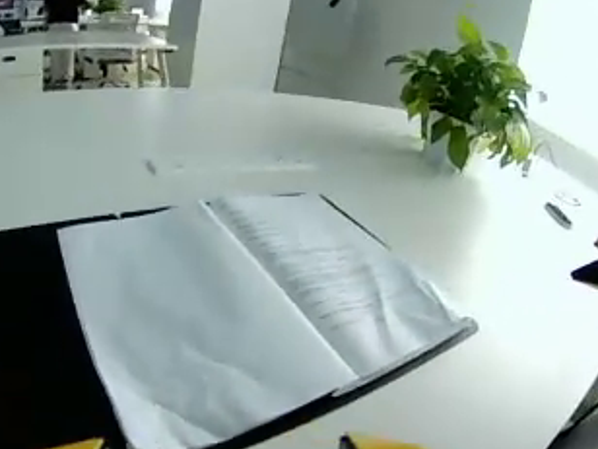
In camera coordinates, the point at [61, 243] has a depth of 37.7 cm.
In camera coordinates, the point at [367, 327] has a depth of 36.9 cm.
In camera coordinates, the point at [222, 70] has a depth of 294.2 cm.
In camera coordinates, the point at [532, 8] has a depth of 205.4 cm.
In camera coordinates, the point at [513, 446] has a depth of 28.7 cm.
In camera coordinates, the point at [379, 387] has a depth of 32.0 cm.
